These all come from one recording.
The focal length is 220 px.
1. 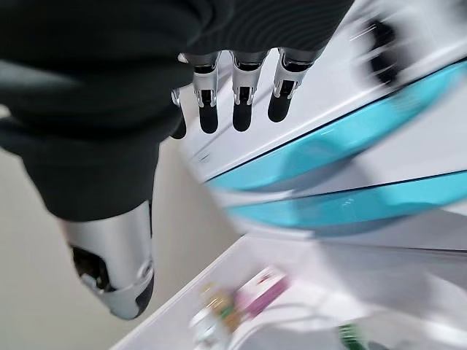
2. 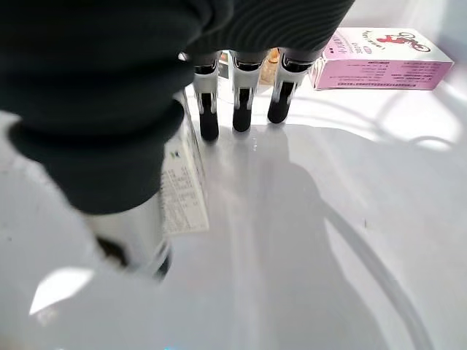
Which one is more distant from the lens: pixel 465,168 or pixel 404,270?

pixel 465,168

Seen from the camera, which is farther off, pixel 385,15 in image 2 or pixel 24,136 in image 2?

pixel 385,15 in image 2

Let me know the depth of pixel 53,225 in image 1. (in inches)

about 25 in

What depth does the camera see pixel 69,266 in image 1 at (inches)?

about 25 in

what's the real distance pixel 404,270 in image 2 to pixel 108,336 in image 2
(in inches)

about 6 in

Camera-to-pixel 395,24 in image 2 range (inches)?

about 9 in

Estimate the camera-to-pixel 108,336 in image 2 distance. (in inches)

about 4 in

